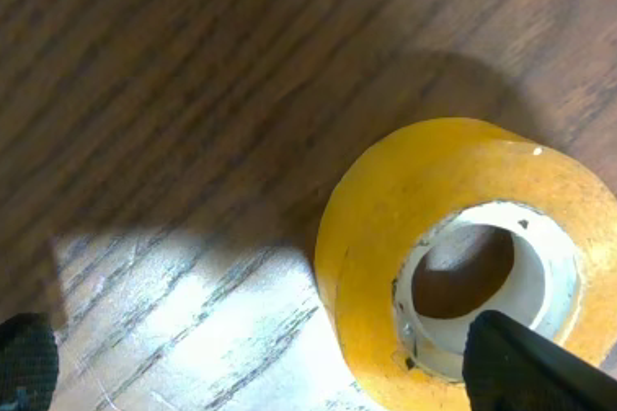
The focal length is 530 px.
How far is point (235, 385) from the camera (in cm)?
11.2
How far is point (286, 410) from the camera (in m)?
0.12
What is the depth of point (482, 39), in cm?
9.6
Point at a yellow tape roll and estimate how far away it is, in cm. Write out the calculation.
Position in the image: (452, 175)
Edges: (337, 332), (606, 189)
Size in the image = √((606 - 337)² + (332 - 189)²) = 305 px
Physical size ≈ 5.0 cm
Depth = focal length · physical size / size in the image = 530 · 5.0 / 305 = 8.7 cm
